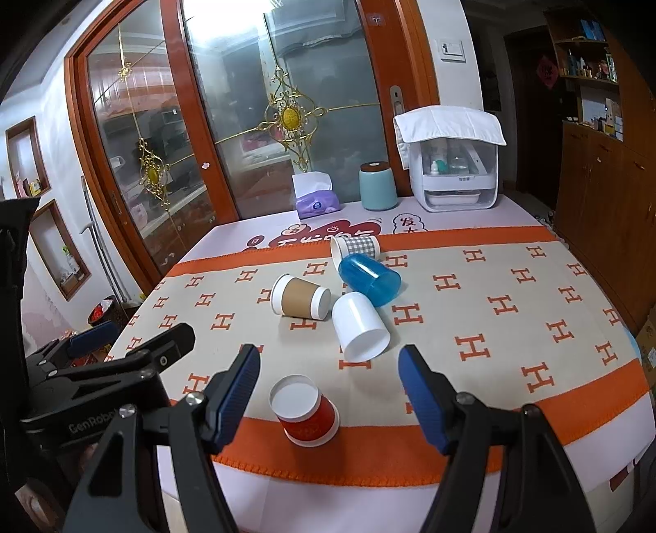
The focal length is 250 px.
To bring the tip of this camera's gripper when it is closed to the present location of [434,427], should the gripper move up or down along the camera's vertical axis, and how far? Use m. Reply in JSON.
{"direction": "down", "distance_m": 0.018}

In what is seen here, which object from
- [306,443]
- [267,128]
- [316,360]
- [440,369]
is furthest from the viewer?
[267,128]

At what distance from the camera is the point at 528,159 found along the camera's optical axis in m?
2.129

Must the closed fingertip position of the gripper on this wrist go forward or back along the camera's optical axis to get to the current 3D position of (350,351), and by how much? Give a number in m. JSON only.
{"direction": "forward", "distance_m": 0.189}

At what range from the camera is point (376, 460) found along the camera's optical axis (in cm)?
22.3

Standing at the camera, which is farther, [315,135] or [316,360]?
[315,135]

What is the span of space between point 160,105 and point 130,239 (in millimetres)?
1246

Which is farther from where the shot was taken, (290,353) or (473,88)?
(473,88)

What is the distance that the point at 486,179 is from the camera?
554 millimetres

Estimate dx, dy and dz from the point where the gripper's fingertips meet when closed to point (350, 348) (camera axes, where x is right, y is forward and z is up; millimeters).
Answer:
(26, 186, -48)

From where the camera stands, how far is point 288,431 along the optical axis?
24.3cm

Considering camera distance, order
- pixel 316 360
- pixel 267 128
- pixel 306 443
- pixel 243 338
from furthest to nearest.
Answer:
1. pixel 267 128
2. pixel 243 338
3. pixel 316 360
4. pixel 306 443

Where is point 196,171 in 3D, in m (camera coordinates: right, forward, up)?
(-0.546, 0.855, 0.457)

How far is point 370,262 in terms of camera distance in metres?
0.418

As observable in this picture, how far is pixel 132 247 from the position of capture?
3.564 ft

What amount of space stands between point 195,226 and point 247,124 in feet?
2.098

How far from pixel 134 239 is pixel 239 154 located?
839 millimetres

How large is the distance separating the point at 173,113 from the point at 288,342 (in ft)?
6.991

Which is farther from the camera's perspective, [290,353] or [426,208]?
[426,208]

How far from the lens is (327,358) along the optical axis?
354 millimetres

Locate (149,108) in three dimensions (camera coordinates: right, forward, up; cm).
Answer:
(-143.8, 123.9, 139.3)

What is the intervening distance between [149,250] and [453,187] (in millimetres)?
1476

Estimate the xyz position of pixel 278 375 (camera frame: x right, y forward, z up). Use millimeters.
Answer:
(-74, 343, -136)

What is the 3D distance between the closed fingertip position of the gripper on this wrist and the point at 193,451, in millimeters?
87

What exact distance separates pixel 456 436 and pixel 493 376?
0.272 m

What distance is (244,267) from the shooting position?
60.9cm

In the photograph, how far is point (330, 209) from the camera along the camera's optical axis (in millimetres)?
770
